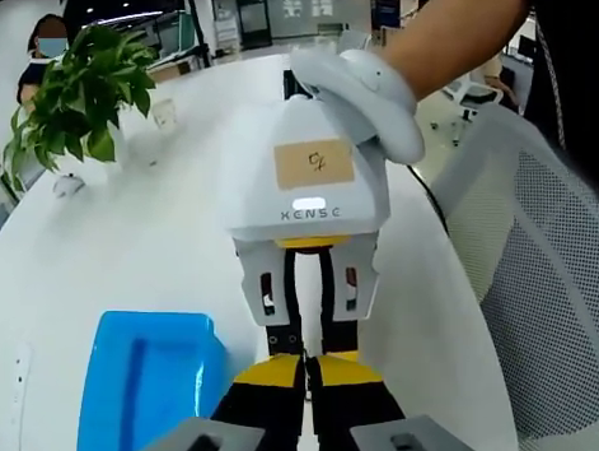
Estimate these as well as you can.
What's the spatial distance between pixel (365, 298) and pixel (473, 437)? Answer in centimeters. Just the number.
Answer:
16.8
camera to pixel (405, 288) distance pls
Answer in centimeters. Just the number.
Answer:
25.0
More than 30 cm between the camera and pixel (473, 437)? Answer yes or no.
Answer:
No.
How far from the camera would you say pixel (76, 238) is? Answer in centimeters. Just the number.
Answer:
36.4
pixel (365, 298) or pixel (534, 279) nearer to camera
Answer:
pixel (365, 298)
